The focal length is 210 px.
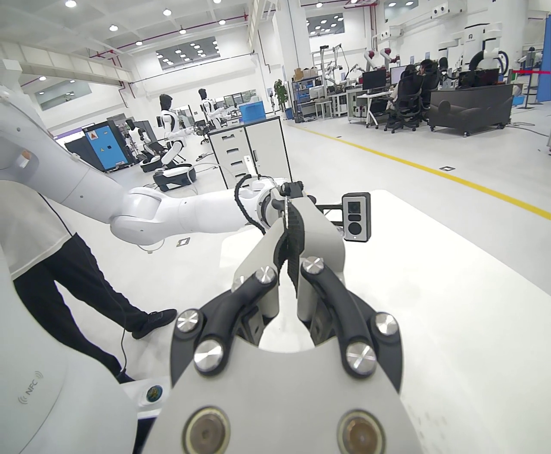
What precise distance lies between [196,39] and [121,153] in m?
3.824

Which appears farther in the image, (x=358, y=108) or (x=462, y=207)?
(x=358, y=108)

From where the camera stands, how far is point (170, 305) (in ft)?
4.692

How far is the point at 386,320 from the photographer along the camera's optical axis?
0.230 feet

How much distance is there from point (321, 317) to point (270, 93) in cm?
690.6

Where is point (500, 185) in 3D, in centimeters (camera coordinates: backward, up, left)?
(-175.8, 27.6, -198.3)

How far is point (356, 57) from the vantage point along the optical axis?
5.775 m

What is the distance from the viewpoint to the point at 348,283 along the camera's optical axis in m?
0.437

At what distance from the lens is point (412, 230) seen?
52.8 cm

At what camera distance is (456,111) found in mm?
2954

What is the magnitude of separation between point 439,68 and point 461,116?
50.20 inches

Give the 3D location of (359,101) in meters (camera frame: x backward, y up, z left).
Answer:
(-4.554, 2.564, -1.753)

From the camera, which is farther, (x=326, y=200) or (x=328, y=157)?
(x=328, y=157)

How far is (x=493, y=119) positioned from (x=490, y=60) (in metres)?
0.839

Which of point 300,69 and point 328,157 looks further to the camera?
point 300,69

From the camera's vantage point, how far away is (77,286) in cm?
82.7

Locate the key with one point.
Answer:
[285,210]

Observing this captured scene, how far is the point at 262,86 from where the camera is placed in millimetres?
5924
